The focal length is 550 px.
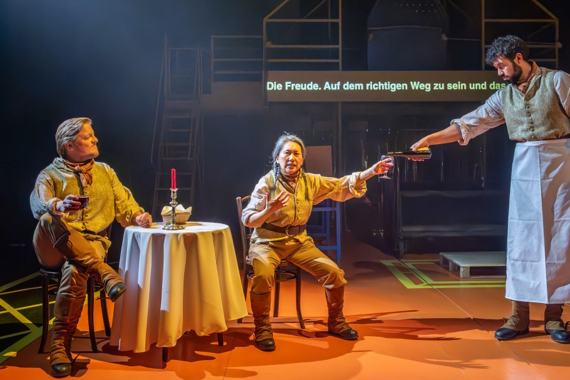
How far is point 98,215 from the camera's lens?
10.1 ft

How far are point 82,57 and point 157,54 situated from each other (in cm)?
199

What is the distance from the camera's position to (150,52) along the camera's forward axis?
8974 mm

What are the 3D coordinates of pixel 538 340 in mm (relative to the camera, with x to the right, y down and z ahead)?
(1447, 862, 3087)

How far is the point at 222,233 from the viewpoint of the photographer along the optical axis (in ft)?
10.1

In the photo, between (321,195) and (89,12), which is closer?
(321,195)

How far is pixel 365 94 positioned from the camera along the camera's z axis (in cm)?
771

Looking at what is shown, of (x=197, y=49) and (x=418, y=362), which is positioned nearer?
(x=418, y=362)

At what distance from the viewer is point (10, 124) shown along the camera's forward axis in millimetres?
6438

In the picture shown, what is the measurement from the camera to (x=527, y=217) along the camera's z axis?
10.1 feet

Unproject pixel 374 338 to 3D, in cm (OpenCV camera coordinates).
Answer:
(53, 88, 323)

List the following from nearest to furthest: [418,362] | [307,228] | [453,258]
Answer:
[418,362], [453,258], [307,228]

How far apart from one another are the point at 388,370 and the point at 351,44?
28.6 ft

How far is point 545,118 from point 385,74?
4947mm

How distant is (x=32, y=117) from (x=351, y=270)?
4.14 meters

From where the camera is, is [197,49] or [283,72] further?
[197,49]

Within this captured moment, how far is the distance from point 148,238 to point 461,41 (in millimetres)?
8313

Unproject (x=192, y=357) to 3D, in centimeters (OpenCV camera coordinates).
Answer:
(-49, 89, 296)

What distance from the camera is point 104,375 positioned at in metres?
2.71

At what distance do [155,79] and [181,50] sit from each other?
134 centimetres

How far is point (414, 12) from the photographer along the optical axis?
29.9 feet

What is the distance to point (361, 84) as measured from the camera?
25.3 ft

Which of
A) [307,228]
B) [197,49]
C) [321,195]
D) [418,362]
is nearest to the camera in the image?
[418,362]
